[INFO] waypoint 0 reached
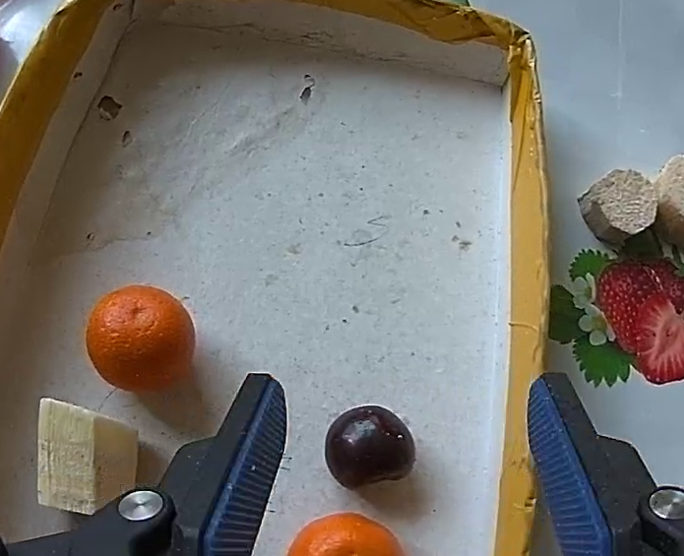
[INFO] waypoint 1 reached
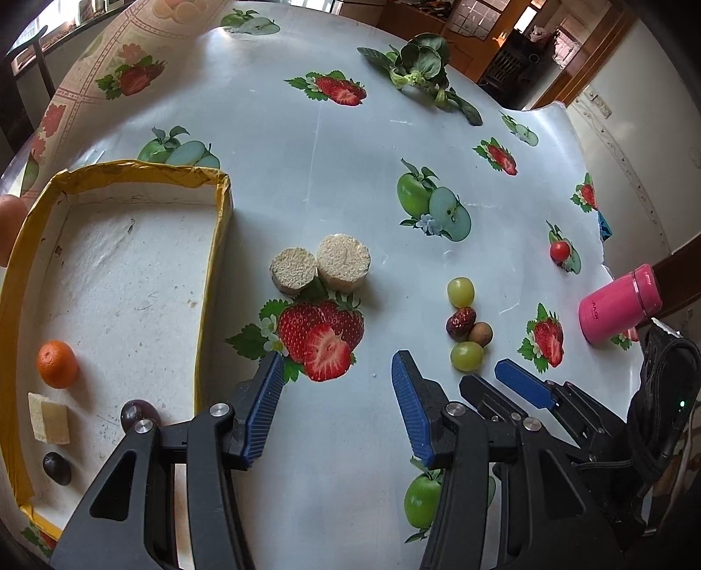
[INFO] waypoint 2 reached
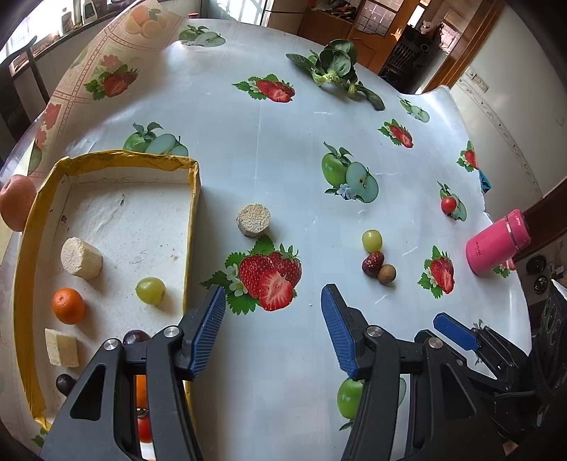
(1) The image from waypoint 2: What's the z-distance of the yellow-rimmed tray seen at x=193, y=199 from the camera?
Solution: 17.4 cm
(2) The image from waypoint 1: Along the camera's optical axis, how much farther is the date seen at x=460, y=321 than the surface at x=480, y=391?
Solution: 5.1 cm
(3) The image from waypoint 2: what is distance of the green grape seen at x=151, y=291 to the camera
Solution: 15.4 cm
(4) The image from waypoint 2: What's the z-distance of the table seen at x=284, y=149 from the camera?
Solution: 25.4 cm
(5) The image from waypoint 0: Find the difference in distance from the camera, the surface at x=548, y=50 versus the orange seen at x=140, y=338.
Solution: 8.8 cm
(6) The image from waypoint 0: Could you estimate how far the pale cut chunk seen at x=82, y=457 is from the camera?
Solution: 16.5 cm
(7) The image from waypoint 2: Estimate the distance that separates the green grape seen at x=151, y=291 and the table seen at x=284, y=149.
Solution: 21.2 cm
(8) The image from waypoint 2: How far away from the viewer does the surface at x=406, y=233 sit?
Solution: 26.0 cm
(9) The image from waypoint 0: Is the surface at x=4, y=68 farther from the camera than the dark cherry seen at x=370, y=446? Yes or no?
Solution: yes
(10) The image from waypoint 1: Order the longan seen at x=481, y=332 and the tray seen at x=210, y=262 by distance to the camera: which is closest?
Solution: the tray
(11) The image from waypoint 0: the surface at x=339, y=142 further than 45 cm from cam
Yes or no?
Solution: no
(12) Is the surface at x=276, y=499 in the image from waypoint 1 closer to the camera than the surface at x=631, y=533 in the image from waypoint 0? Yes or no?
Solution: no
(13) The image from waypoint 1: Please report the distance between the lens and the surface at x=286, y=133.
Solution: 21.9 cm
